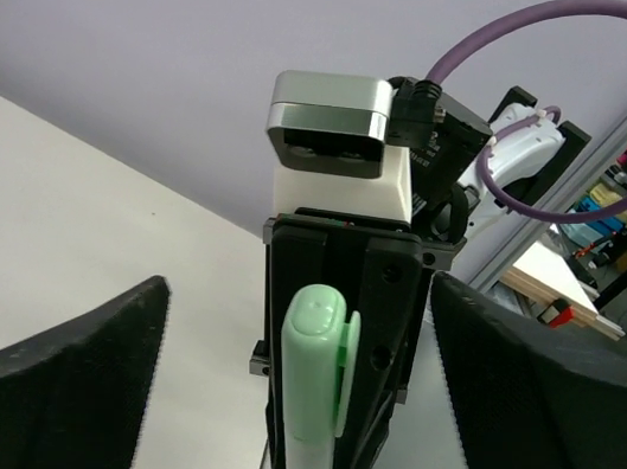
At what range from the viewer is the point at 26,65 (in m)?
0.795

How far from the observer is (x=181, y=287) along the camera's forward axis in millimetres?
645

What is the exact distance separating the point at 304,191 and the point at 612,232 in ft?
15.209

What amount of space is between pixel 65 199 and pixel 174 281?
0.200 metres

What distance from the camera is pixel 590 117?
72.0 centimetres

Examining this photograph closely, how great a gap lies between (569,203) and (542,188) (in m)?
0.316

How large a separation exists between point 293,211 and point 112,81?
72.8 centimetres

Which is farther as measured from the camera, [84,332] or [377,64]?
[377,64]

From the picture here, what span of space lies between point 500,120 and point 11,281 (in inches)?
21.73

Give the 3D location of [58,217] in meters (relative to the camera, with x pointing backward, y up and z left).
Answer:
(-0.626, 0.024, 0.351)

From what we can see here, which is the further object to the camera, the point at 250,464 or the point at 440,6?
the point at 440,6

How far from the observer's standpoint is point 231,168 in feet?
2.770

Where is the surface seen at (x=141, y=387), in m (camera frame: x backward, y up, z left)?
(-0.125, -0.042, 0.047)

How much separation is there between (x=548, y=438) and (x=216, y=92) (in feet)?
2.549

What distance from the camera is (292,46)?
0.725 m

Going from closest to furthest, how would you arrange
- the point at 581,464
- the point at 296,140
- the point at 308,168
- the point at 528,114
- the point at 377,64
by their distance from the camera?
the point at 581,464 < the point at 296,140 < the point at 308,168 < the point at 528,114 < the point at 377,64

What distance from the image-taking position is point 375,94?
0.156 meters

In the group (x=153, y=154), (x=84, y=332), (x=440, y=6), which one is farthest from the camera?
(x=153, y=154)

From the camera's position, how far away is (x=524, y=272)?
3.649 feet

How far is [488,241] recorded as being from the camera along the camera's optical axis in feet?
2.723

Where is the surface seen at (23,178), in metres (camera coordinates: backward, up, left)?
(-0.647, 0.080, 0.415)

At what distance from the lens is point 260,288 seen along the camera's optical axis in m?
0.730
